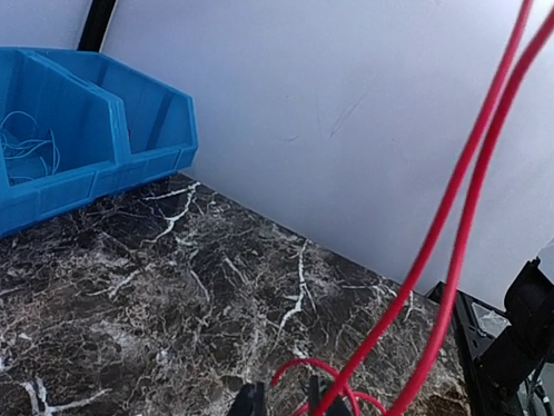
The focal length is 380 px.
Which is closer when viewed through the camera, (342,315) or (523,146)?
(342,315)

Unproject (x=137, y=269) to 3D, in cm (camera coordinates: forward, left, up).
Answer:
(32.8, 12.7, -5.7)

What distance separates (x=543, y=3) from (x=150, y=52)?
2.048 ft

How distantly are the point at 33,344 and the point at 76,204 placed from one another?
15.3cm

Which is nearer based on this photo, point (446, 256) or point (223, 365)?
point (223, 365)

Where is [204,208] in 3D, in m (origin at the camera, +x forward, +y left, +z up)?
(0.481, 0.093, -0.001)

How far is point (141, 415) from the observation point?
20.8 centimetres

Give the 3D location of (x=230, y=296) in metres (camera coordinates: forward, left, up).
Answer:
(0.355, 0.044, -0.084)

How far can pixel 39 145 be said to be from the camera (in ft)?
1.291

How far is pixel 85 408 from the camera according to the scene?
0.631 feet

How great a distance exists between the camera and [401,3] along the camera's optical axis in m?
0.466

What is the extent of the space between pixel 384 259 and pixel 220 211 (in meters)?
0.275

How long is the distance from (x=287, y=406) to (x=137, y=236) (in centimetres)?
22.1

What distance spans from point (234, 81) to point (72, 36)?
30.6 centimetres

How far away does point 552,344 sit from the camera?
0.298 meters

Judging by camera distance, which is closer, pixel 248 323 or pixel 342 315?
pixel 248 323

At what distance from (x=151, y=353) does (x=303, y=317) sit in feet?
0.538

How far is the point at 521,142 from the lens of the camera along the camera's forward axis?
48.3 cm

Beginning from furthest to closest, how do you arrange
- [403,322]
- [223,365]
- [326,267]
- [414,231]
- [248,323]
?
1. [414,231]
2. [326,267]
3. [403,322]
4. [248,323]
5. [223,365]

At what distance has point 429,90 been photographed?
496 mm

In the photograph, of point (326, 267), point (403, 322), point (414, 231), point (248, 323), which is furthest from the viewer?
point (414, 231)

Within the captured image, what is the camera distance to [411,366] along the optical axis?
0.360 m

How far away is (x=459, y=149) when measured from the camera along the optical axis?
509 millimetres
